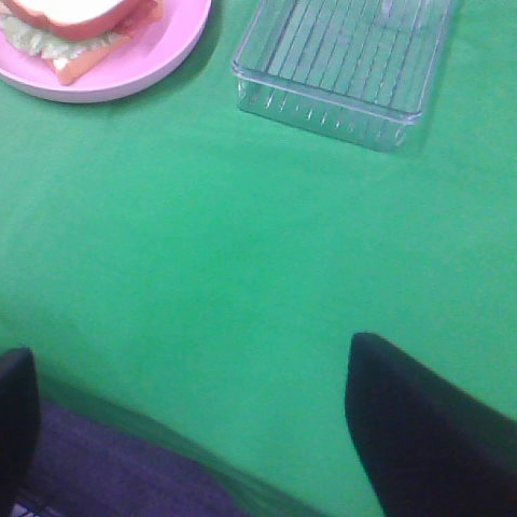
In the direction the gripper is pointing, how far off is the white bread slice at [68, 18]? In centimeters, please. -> ~33.1cm.
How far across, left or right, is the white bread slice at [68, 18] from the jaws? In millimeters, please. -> Left by 77mm.
